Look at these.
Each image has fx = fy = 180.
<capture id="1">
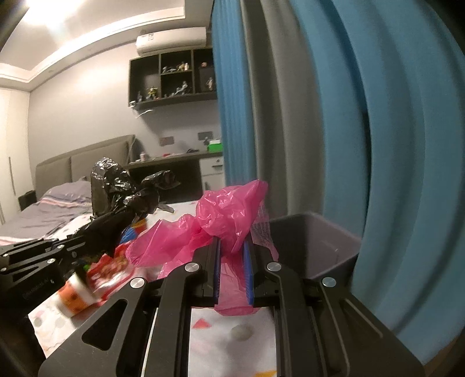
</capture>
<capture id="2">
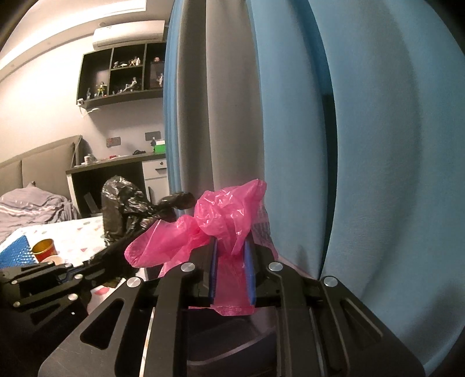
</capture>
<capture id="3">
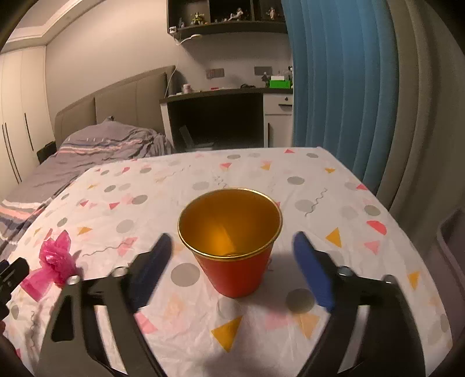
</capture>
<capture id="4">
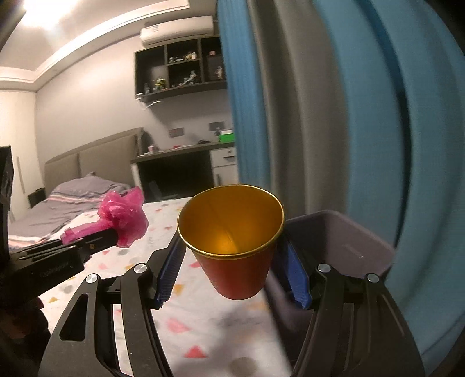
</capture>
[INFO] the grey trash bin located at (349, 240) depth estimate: 0.32 m
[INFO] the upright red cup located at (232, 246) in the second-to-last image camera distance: 0.16 m
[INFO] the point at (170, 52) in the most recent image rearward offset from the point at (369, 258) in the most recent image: 1.15 m
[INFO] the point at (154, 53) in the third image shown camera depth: 1.25 m
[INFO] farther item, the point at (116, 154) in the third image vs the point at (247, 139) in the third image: the point at (247, 139) in the third image
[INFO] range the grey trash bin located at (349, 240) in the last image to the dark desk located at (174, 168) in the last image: 1.59 m
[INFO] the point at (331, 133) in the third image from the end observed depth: 0.17 m
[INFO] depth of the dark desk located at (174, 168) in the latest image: 1.66 m
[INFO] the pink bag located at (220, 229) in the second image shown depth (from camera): 0.10 m
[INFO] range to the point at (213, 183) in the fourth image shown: 1.58 m
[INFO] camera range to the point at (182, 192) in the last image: 1.73 m
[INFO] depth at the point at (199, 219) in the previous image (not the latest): 0.14 m
